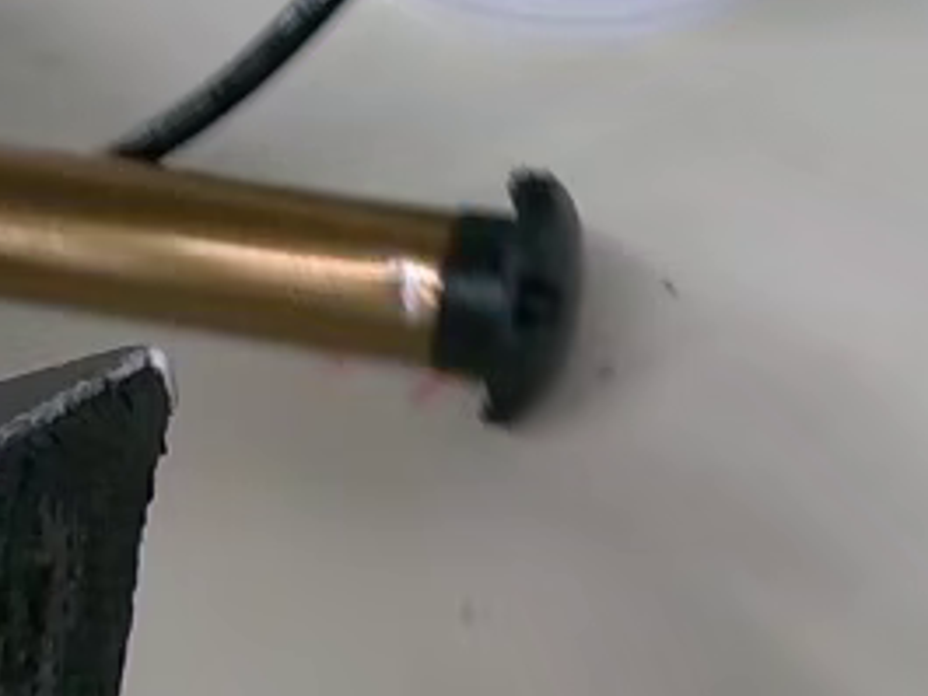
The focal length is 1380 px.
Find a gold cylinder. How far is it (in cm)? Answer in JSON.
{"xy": [148, 243], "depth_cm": 24.1}
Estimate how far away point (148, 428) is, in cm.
9.8
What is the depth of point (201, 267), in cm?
24.0
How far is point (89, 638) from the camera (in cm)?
8.4
